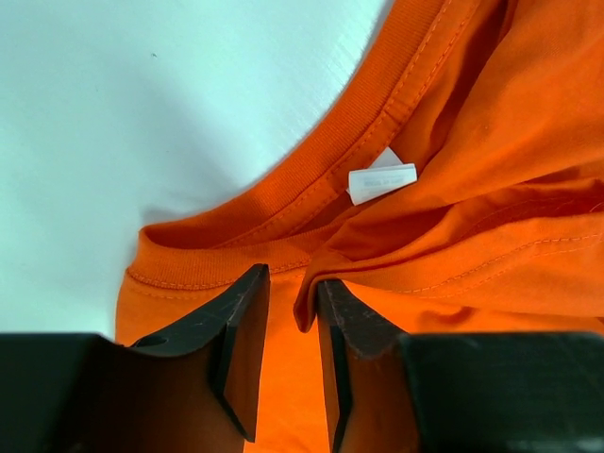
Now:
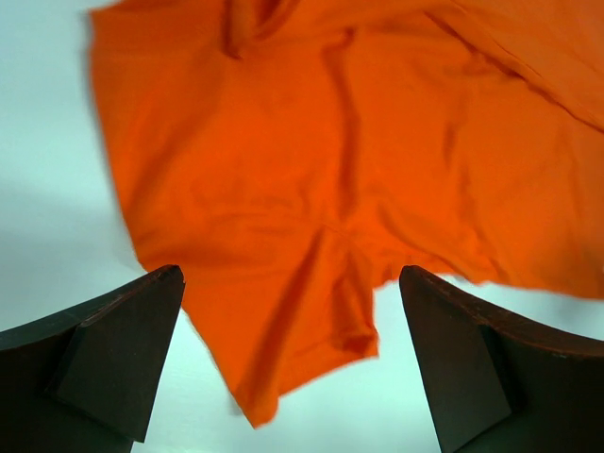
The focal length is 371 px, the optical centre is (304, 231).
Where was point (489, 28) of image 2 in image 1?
out of view
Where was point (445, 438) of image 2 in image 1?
on the gripper
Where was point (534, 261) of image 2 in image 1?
out of view
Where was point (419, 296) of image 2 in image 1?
on the gripper
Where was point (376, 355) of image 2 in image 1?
out of view
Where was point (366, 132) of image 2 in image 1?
hidden
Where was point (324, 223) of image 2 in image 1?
out of view
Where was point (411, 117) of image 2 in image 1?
hidden
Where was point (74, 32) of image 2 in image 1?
[115, 242]
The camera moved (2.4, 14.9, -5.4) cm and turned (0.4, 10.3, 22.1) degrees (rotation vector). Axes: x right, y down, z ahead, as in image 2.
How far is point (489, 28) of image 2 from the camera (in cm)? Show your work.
Same point in image 1: out of view, so can't triangulate
Estimated depth ≈ 28.9 cm
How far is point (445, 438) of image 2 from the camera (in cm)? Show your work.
Same point in image 1: it moves with the camera, so can't triangulate
Estimated depth ≈ 10.7 cm
